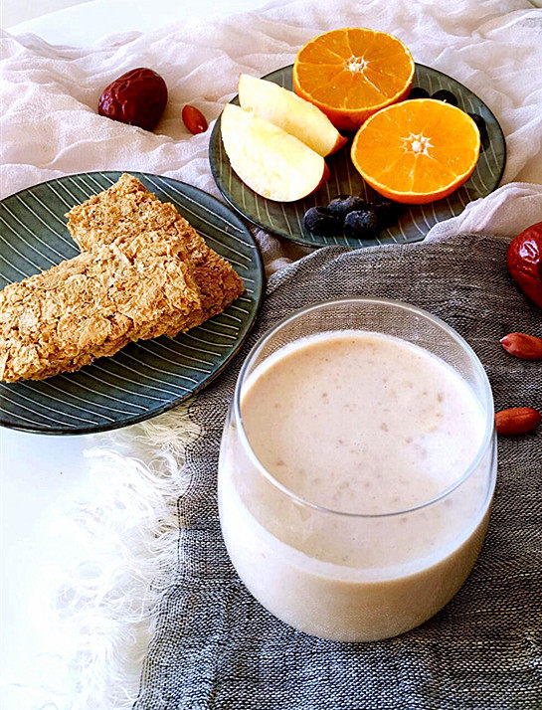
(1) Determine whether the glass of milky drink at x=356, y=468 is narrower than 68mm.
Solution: No
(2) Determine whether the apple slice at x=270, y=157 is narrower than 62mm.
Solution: Yes
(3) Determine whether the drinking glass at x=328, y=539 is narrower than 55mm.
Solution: No
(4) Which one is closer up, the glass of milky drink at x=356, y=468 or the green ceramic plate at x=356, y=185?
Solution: The glass of milky drink
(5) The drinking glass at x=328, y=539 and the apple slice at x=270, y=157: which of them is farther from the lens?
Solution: The apple slice
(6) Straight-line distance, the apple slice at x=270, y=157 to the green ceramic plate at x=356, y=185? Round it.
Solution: 5cm
